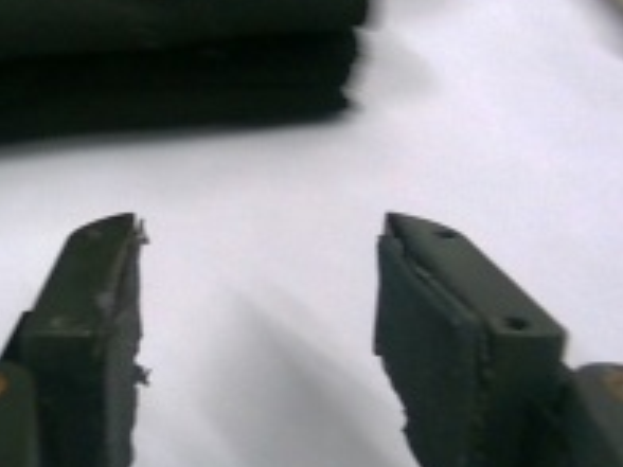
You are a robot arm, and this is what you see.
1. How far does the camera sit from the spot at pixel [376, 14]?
18.8 centimetres.
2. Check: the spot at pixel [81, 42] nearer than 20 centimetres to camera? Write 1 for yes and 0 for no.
1
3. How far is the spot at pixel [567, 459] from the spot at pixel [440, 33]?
13.9 centimetres.
